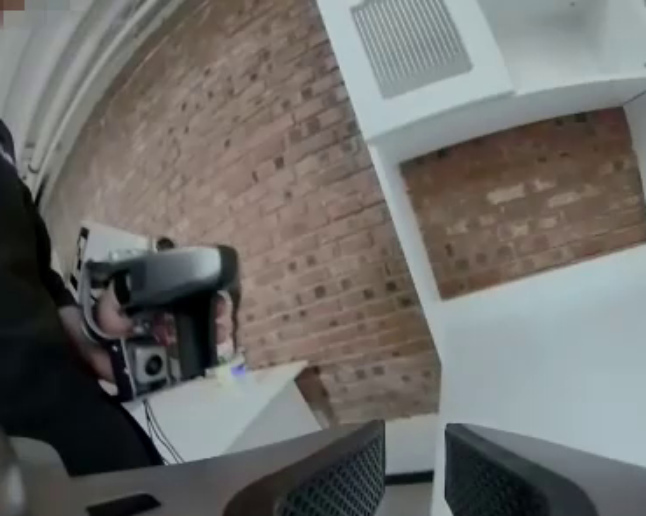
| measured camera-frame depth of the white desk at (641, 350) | 22.4 centimetres |
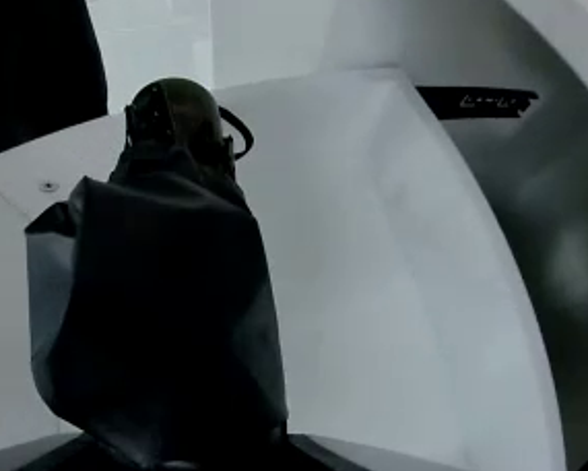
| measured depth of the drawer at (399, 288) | 23.4 centimetres |
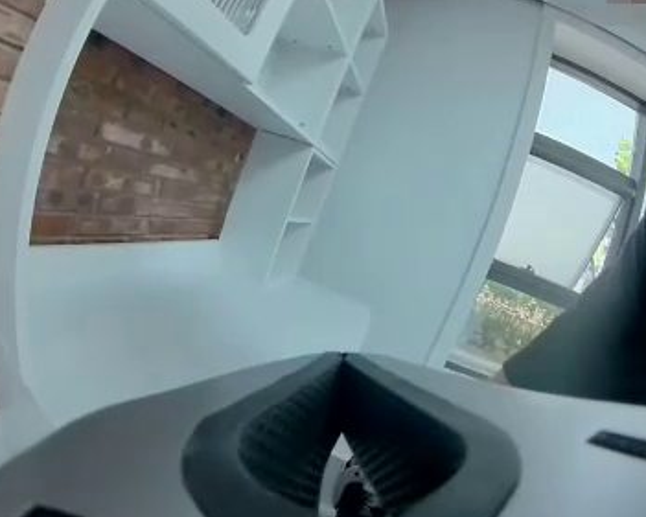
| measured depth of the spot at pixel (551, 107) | 130.3 centimetres |
